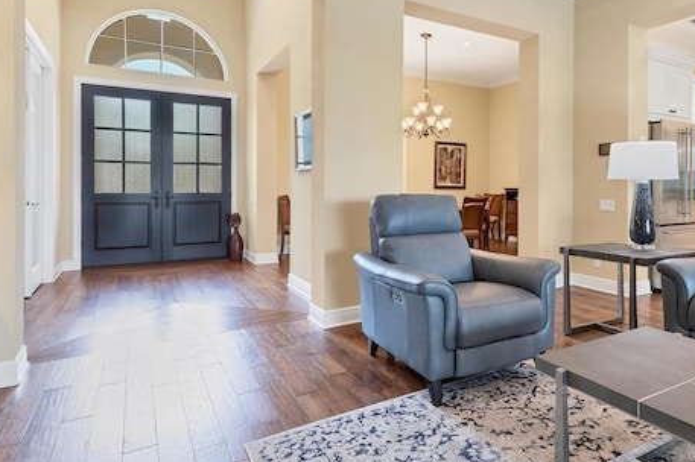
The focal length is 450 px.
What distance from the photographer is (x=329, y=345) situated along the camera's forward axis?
3148 millimetres

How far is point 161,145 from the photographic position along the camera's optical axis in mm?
6450

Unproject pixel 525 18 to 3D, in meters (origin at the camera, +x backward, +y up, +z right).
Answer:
(-4.20, 2.12, 1.78)

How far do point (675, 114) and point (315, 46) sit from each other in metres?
4.35

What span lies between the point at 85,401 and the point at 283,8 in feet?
14.2

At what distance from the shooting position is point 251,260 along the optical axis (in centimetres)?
664

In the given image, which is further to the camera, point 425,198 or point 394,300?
point 425,198

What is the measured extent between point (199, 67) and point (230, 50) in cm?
51

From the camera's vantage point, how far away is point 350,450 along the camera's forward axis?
188 centimetres

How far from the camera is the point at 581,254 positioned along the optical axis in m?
3.15

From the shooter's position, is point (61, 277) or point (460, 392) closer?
point (460, 392)

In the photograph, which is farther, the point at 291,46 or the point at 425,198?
the point at 291,46

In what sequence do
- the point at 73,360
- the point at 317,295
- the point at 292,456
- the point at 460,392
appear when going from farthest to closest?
1. the point at 317,295
2. the point at 73,360
3. the point at 460,392
4. the point at 292,456

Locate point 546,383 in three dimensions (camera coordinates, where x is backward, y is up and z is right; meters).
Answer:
(-2.39, -0.83, 1.09)

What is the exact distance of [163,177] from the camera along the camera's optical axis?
21.4 ft

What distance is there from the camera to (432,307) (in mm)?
2172

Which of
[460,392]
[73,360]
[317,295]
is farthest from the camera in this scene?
[317,295]

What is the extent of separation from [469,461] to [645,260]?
1921mm

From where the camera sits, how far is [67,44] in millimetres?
5862

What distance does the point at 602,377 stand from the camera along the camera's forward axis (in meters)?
1.42

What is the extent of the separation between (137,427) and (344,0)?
306 cm

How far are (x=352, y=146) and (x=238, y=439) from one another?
2211 millimetres

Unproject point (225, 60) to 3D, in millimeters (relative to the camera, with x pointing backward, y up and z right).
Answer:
(-6673, 2526, -1758)
